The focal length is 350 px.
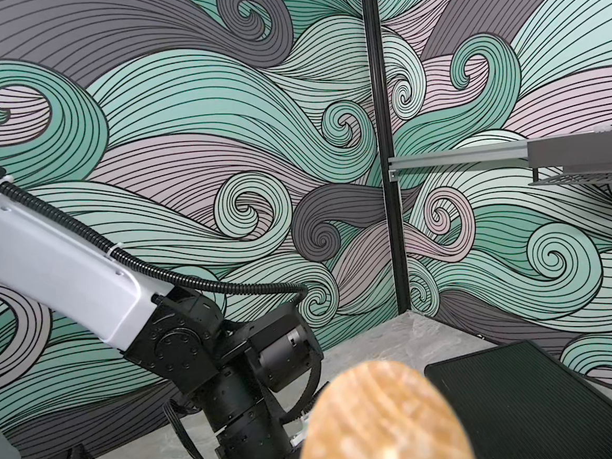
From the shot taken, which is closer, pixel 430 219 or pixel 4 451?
pixel 4 451

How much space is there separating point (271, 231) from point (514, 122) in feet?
1.851

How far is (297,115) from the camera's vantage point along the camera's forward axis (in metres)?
0.856

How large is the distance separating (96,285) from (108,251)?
31mm

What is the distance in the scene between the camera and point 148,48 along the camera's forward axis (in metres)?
0.723

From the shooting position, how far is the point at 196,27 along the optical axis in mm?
753

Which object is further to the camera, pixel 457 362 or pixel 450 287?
pixel 450 287

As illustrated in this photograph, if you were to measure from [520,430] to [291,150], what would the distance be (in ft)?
2.242

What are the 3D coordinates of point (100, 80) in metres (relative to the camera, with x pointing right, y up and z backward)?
(-0.341, 0.240, -0.697)

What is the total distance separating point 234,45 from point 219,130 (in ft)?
0.562

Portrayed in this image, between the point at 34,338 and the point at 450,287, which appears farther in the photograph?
the point at 450,287

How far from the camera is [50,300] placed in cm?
34.6

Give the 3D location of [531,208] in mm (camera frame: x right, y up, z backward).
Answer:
(446, 38, -619)

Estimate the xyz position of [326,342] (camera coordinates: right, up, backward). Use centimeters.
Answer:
(6.3, -27.6, -93.0)

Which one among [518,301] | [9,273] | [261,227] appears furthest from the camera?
[261,227]

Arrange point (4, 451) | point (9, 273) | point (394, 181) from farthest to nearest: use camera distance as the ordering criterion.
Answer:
point (394, 181) > point (4, 451) > point (9, 273)

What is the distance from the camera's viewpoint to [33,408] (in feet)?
2.262

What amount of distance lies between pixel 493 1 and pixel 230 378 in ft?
2.379

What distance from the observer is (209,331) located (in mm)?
363

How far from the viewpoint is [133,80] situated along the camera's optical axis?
71.6 centimetres

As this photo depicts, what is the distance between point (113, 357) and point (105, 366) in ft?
0.056

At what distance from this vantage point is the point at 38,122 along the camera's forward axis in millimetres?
671

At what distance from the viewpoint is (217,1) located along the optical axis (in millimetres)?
766
